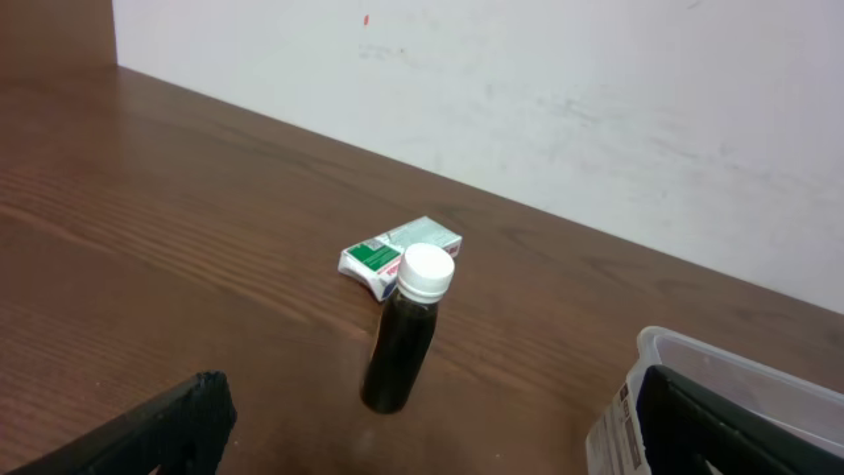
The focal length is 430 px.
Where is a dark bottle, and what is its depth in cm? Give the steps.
Location: (426, 268)
Opposite edges: (380, 320), (431, 337)
Size in pixels = sqrt((431 - 380)^2 + (337 - 320)^2) = 54 px
Real size: about 3.1 cm
Depth = focal length * real size / size in pixels = 430 * 3.1 / 54 = 24.7 cm
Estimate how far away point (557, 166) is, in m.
0.583
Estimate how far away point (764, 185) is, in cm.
54.4
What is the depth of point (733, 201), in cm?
56.2
